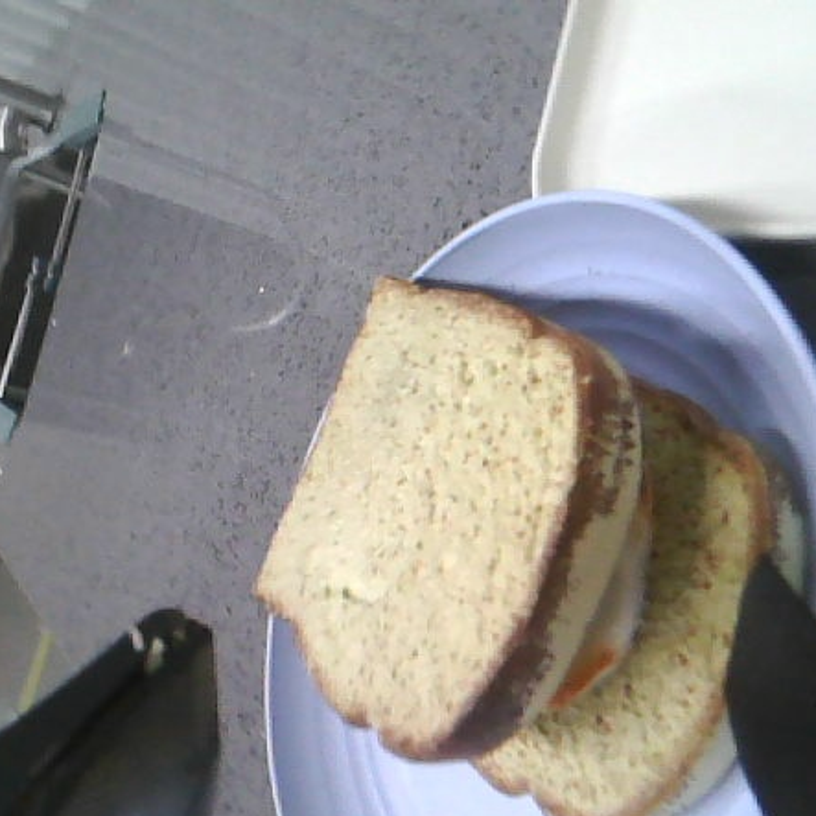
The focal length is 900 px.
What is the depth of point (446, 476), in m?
0.215
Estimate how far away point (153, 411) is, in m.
0.582
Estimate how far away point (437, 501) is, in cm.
21.5
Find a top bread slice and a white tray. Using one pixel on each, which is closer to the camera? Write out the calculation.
Top bread slice: pixel (450, 535), depth ≈ 20.7 cm
White tray: pixel (781, 118), depth ≈ 22.9 cm
Comparison: 20.7 < 22.9
Closer to the camera: top bread slice
